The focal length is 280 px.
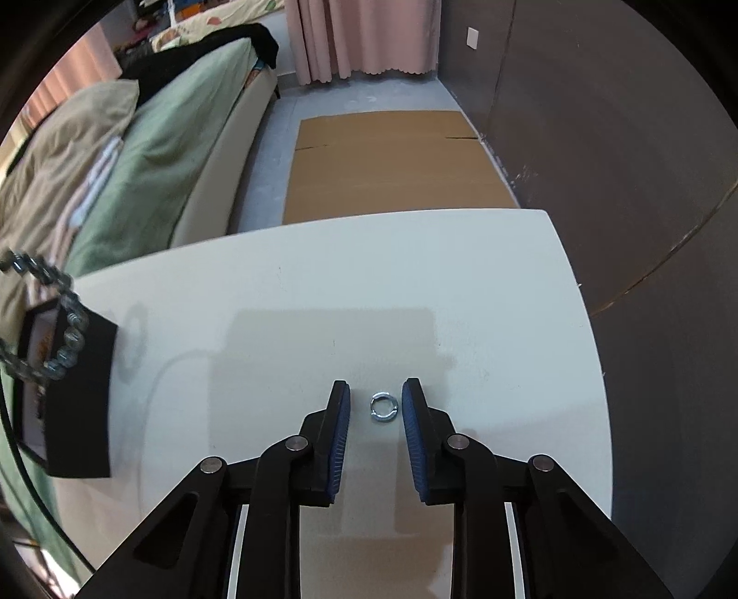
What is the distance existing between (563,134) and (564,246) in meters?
0.274

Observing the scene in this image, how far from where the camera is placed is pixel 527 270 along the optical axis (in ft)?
0.476

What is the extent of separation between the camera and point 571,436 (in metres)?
0.110

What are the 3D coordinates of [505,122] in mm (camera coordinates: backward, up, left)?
(-664, 608, -415)

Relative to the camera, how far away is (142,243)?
31.3cm

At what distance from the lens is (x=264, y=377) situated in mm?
134

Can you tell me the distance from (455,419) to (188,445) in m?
0.142

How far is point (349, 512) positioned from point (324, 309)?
0.102 metres

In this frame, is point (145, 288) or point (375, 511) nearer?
point (375, 511)

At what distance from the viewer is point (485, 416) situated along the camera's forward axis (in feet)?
0.395

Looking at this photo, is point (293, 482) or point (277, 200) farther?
point (277, 200)

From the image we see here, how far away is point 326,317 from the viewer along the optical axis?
14.4 centimetres

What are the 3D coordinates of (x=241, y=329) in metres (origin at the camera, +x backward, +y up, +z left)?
(-0.144, -0.007, 0.072)

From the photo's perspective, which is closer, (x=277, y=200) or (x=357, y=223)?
(x=357, y=223)

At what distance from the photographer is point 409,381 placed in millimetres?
118

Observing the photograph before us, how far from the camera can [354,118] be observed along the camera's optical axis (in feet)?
3.073

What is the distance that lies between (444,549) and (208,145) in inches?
29.74
